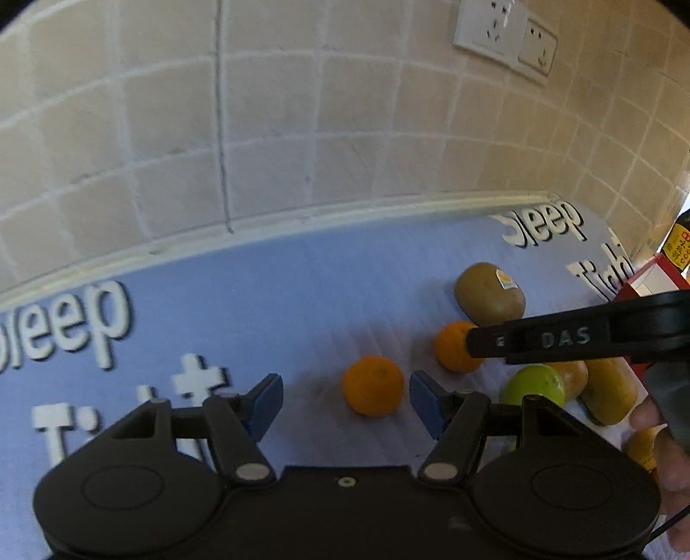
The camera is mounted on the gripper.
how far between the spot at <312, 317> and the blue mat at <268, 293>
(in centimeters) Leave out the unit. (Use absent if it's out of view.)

4.4

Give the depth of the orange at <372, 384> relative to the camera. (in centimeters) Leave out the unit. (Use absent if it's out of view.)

19.4

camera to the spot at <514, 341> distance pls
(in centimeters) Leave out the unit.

15.5

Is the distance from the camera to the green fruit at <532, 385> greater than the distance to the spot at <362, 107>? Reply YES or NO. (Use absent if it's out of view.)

NO

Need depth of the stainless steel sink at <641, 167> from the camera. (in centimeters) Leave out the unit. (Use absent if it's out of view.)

absent

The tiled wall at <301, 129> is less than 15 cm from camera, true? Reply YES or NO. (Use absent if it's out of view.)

NO

